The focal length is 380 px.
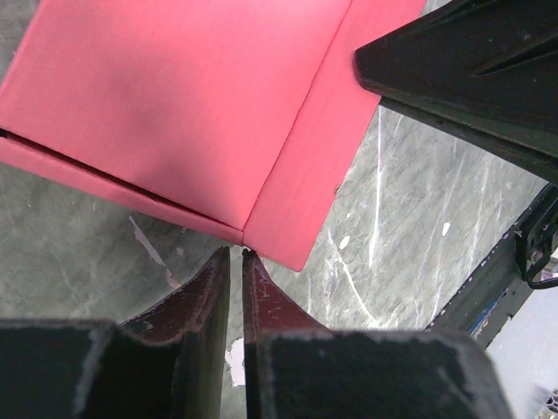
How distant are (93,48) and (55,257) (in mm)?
68

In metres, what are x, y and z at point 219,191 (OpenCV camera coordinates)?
(-0.020, -0.006, 0.122)

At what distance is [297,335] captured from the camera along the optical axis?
3.4cm

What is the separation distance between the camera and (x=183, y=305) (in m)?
0.087

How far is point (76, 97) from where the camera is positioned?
0.088m

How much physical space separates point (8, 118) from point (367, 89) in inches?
4.19

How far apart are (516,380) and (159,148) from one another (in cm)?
58.4

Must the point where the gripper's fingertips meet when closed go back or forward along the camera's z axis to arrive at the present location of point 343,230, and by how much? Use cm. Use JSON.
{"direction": "forward", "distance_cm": 5.7}

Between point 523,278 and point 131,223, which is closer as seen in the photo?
point 131,223

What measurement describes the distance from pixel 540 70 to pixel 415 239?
0.535 ft

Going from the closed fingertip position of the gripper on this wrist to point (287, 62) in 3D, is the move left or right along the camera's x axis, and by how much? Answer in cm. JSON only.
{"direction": "right", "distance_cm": 2.0}

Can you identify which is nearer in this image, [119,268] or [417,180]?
[119,268]

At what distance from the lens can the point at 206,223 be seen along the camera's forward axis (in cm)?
12.1

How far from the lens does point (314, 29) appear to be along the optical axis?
126mm

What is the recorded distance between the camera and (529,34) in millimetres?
104

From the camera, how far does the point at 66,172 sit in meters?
0.090

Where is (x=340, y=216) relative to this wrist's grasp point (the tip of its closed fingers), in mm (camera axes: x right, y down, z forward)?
(49, -15, 52)

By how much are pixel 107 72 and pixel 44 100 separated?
1.7cm

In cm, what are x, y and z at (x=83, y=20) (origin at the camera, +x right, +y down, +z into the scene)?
(-4.6, -4.4, 8.4)

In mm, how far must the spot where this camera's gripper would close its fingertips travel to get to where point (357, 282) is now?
104

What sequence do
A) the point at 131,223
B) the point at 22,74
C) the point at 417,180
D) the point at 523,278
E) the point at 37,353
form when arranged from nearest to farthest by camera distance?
the point at 37,353 < the point at 22,74 < the point at 131,223 < the point at 417,180 < the point at 523,278

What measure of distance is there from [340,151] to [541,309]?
1.601ft

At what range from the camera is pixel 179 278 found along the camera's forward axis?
0.149 m

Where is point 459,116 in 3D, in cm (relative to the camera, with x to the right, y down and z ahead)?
(5.2, -2.7, 11.3)

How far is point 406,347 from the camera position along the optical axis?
3.4 cm

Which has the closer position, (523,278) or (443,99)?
(443,99)

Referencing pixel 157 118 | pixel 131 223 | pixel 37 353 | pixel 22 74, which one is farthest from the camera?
pixel 131 223
